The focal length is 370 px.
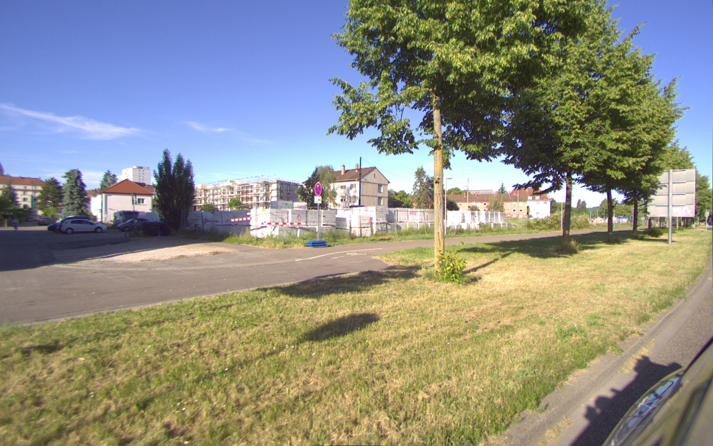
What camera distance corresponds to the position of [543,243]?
66.3ft

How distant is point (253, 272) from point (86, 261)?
8133mm

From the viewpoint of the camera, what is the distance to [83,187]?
230 feet

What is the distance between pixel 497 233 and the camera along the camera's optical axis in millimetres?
32380

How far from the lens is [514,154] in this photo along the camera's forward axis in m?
17.7

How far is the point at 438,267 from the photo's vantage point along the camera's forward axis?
8561 mm

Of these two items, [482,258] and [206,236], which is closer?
[482,258]

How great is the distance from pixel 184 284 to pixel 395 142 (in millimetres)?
6050

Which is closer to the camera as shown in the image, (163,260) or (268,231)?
(163,260)

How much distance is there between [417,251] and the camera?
15.0 meters

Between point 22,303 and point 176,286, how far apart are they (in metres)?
2.44

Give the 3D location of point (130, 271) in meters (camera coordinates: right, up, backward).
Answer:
(-6.42, -1.48, -10.72)

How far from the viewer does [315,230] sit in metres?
20.5

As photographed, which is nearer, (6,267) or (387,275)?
(387,275)

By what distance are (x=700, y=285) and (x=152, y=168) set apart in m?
30.4

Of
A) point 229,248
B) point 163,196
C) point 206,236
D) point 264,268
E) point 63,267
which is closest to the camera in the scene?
point 264,268

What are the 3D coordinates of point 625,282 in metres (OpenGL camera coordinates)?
(6.13, -1.38, -8.26)

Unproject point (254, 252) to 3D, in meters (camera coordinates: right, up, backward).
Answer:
(-3.81, -1.29, -14.39)

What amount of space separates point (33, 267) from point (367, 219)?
16983mm

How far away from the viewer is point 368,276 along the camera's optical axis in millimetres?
8383

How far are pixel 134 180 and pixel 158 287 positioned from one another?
82.0 metres

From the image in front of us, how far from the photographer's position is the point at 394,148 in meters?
9.71

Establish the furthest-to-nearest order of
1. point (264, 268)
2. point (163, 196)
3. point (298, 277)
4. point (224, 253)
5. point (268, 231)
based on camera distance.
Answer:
point (163, 196) → point (268, 231) → point (224, 253) → point (264, 268) → point (298, 277)
